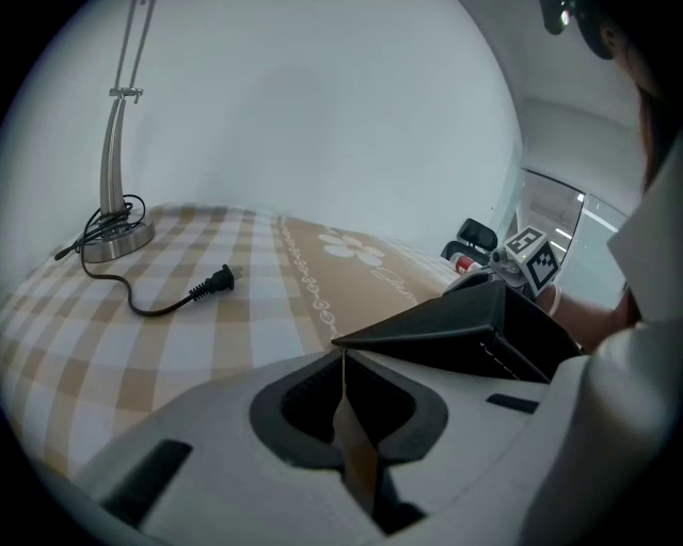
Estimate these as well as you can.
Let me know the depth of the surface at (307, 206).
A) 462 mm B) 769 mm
A
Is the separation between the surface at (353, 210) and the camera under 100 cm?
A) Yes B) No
A
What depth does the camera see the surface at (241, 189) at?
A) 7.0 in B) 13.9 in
B
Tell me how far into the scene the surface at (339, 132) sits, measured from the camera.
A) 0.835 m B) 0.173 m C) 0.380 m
C
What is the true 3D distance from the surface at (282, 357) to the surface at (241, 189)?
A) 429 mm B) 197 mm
A
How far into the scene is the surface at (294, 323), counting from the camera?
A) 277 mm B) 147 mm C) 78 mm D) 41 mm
B
